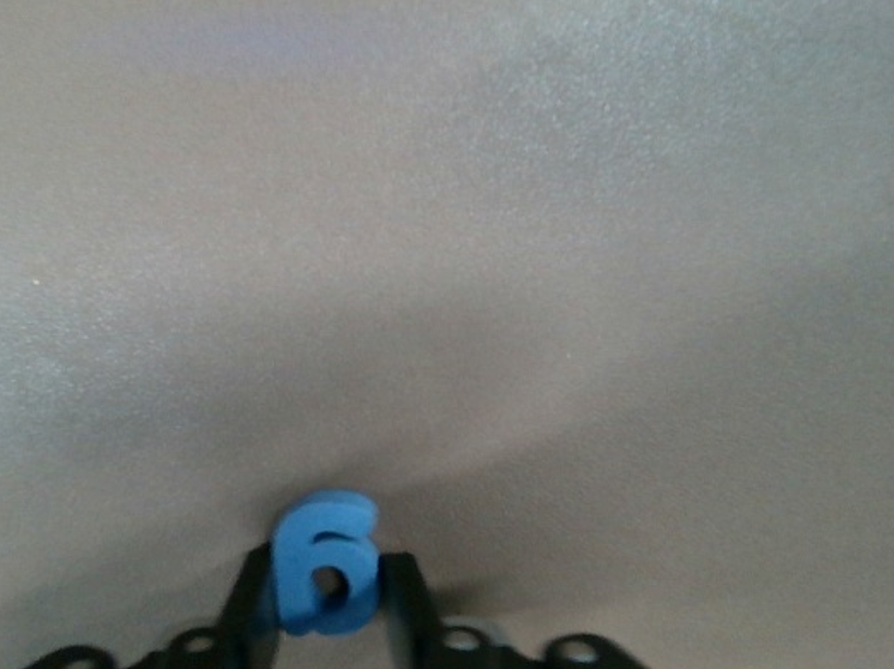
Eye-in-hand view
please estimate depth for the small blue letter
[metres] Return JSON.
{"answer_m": 0.15}
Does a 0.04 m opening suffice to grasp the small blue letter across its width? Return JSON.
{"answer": true}
